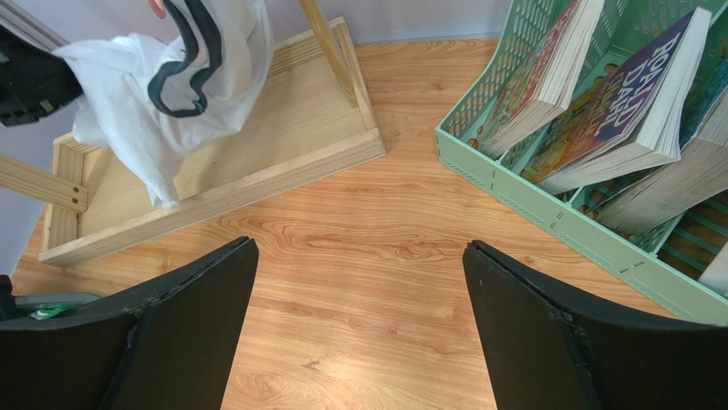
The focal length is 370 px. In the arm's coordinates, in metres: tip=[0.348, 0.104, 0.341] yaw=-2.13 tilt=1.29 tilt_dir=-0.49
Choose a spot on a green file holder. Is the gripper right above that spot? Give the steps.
Green file holder: at (547, 205)
Spot straight below the gripper: (429, 319)
Offset right in the image ≈ 0.136 m
Offset up in the image ≈ 0.103 m
Image right, in the arm's axes = (cos(yaw), sin(yaw)) = (cos(-2.13), sin(-2.13)) = (-0.531, -0.848)
Image up, in the arm's axes = (-sin(yaw), cos(yaw)) = (0.848, -0.531)
Move = offset right × image right + offset up × image up = 0.136 × (-0.531, -0.848) + 0.103 × (0.848, -0.531) = (0.015, -0.170) m
New position = tip + move = (0.348, 0.104) + (0.015, -0.170) = (0.363, -0.066) m
Length of the move = √(0.015² + (-0.170)²) = 0.171 m
Lined up (within 0.02 m)? 0.171 ≥ 0.02, so no
